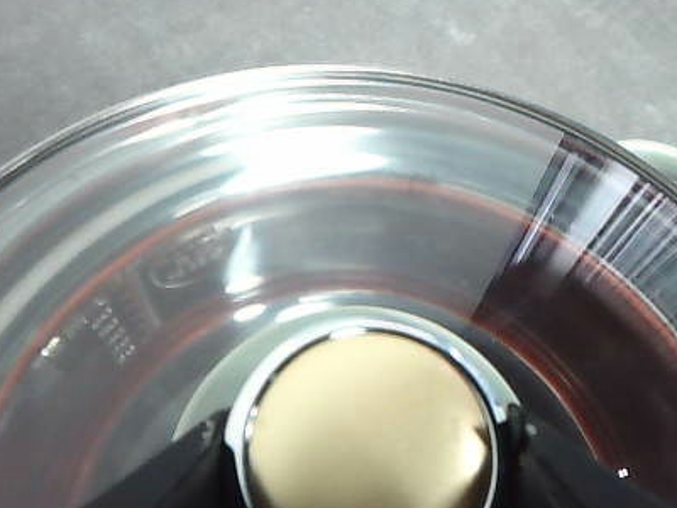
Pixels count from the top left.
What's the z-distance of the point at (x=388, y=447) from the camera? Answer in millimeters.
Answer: Approximately 110 millimeters.
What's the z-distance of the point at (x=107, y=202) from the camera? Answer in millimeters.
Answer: Approximately 188 millimeters.
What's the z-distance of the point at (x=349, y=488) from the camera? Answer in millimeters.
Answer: Approximately 108 millimeters.
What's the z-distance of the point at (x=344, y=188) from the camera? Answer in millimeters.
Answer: Approximately 199 millimeters.
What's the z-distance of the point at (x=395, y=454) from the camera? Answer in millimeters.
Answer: Approximately 110 millimeters.
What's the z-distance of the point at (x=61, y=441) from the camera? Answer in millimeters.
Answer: Approximately 191 millimeters.
